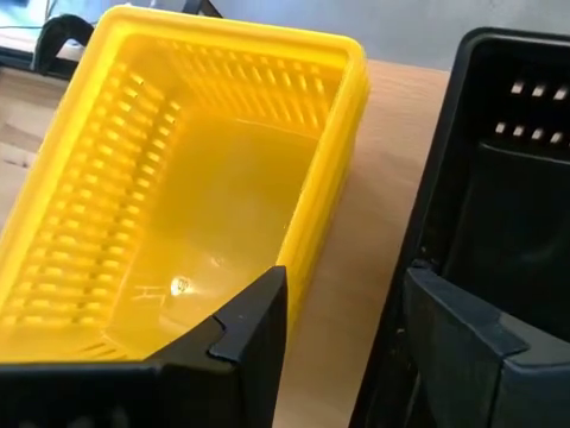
How far is the black basket seen at <565, 202> from me, looking through this camera?
1: 152 mm
2: 327 mm
Answer: 1
What distance separates the surface at <545, 284> from the camera?
1: 150 mm
2: 614 mm
3: 303 mm
Answer: 1
between the yellow basket seen at <187, 202> and the surface at <340, 118> which is further from camera
1: the surface at <340, 118>
2: the yellow basket seen at <187, 202>
Answer: 2
Camera distance of the surface at <343, 193>?
1: 396 mm
2: 188 mm
Answer: 2
How much is the distance from the yellow basket seen at <187, 202> to the surface at <264, 264>?
1: 110 mm
2: 53 mm
Answer: 2
What's the camera's distance to the surface at <225, 177>?
1: 201 mm
2: 132 mm
3: 307 mm
Answer: 1
How much is the distance from the black basket seen at <565, 202> to the surface at <225, 177>?
1: 91 mm
2: 156 mm
3: 53 mm
Answer: 2
Say the depth of the surface at <362, 255>.
1: 272 mm
2: 410 mm
3: 181 mm
4: 617 mm
Answer: 3
